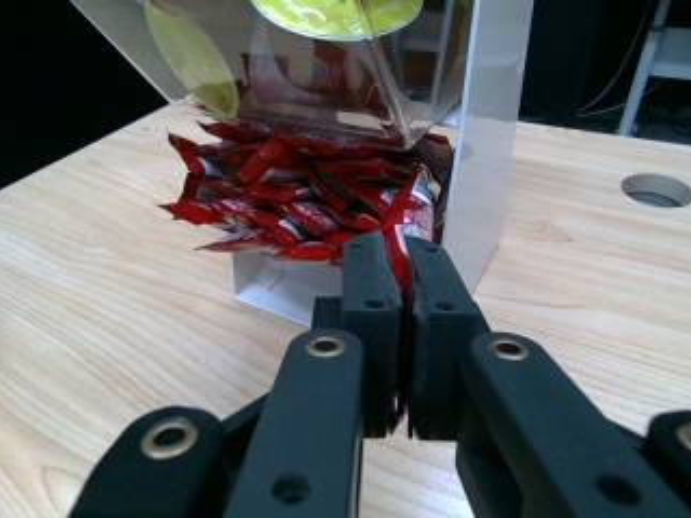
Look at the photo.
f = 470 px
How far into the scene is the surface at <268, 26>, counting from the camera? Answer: 14.7 cm
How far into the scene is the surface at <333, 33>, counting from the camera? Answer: 13.3 cm
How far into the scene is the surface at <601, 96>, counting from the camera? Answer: 171.8 cm
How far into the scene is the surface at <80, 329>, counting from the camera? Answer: 30.3 cm
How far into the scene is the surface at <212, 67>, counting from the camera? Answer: 18.0 cm
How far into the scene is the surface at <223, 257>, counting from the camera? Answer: 34.5 cm
